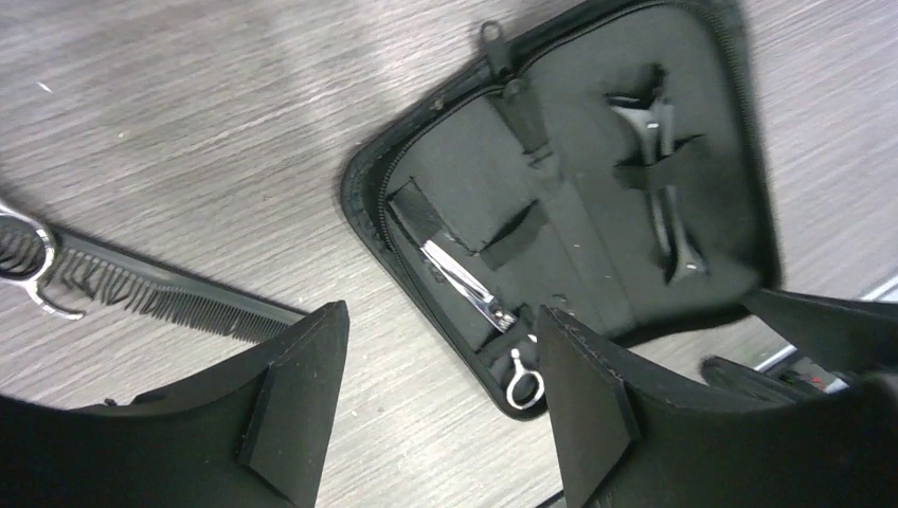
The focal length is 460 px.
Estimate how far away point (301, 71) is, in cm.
18.1
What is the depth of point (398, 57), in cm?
19.4
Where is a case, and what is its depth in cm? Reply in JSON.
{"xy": [559, 189], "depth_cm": 24.4}
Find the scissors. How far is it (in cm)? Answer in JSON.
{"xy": [27, 280], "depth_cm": 16.4}
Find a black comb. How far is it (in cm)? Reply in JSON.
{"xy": [97, 270], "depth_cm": 17.7}
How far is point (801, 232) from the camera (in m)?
0.365
